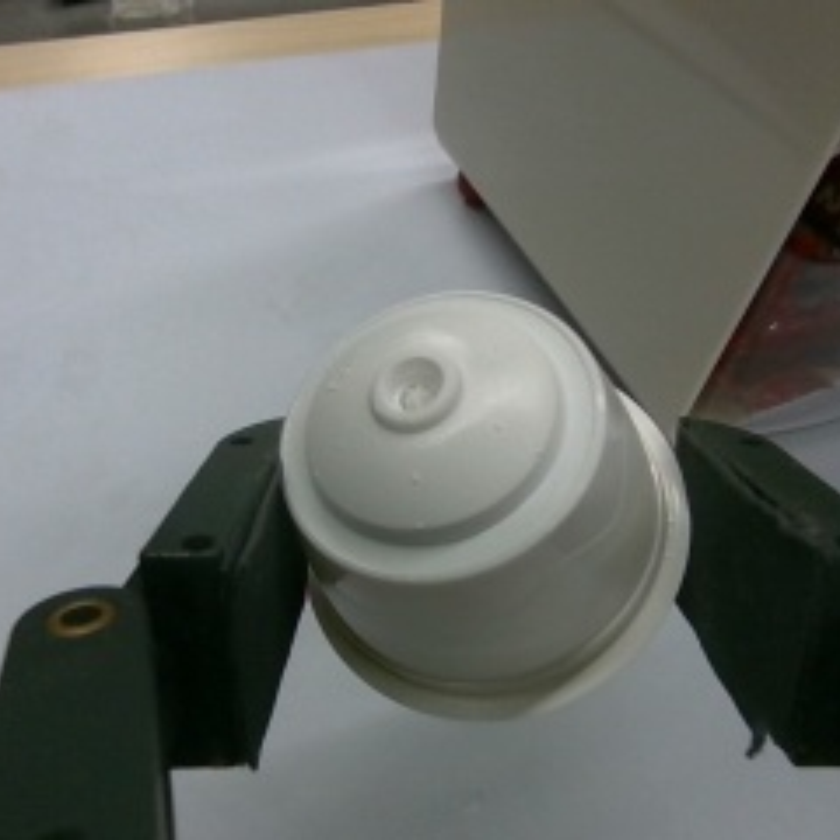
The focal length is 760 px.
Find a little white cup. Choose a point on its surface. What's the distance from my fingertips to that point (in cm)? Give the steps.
Where the fingertips would meet: at (492, 470), depth ≈ 11.4 cm
Little white cup: at (484, 488), depth ≈ 7.4 cm
Forward = object depth − fingertip depth = 7.4 − 11.4 = -4.0 cm
Right of the fingertips ≈ -0.4 cm
Down from the fingertips ≈ -0.1 cm
Straight-line distance = √(forward² + right² + down²) = √((-4.0)² + (-0.4)² + (-0.1)²) = 4.0 cm
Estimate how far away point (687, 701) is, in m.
0.17
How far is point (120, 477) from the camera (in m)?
0.20
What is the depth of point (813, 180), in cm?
13.7
